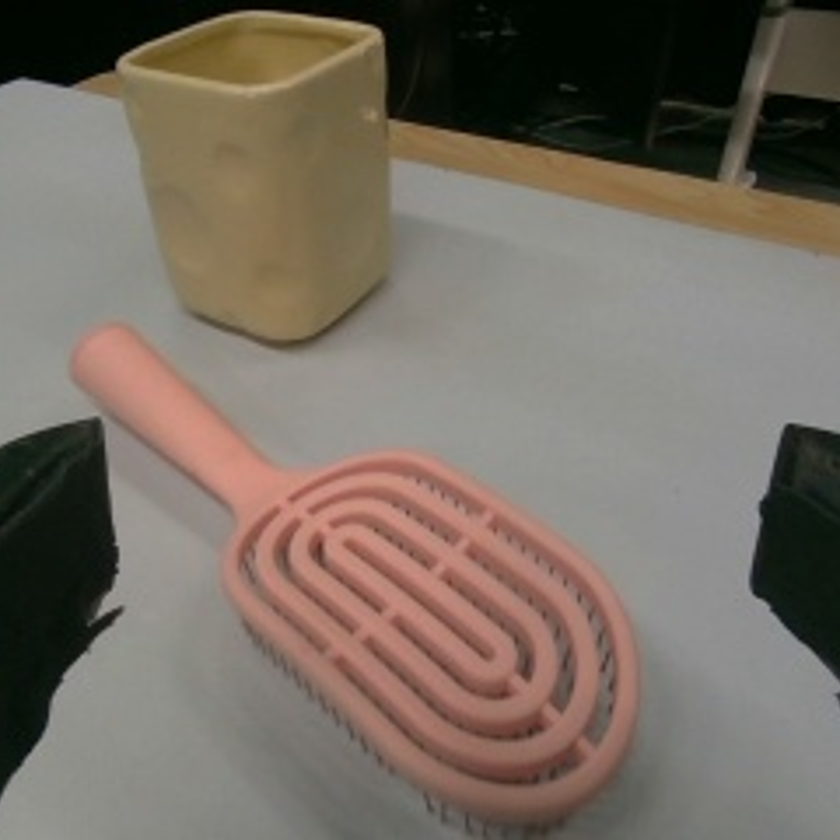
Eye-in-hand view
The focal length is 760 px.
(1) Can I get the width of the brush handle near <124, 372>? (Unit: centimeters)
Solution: Roughly 2.3 centimeters
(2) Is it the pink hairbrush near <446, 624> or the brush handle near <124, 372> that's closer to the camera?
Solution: The pink hairbrush
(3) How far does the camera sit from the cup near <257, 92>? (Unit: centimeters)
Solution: Roughly 25.0 centimeters
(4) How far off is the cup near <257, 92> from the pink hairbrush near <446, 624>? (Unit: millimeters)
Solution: Roughly 178 millimeters
